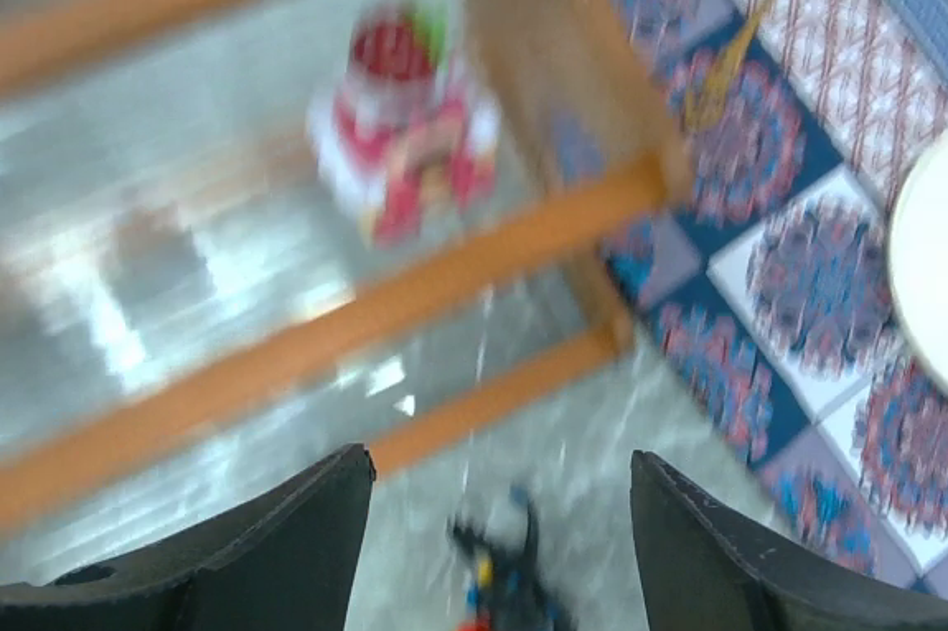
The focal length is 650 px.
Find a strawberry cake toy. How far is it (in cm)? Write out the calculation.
Location: (404, 134)
Endpoints: (318, 166), (470, 78)
Span in the image = sqrt((470 - 318)^2 + (166 - 78)^2) = 176 px
Real span ≈ 5.0 cm
Depth = focal length * real span / span in the image = 650 * 5.0 / 176 = 18.5 cm
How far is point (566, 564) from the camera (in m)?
0.37
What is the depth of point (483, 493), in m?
0.37
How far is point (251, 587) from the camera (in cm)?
8.6
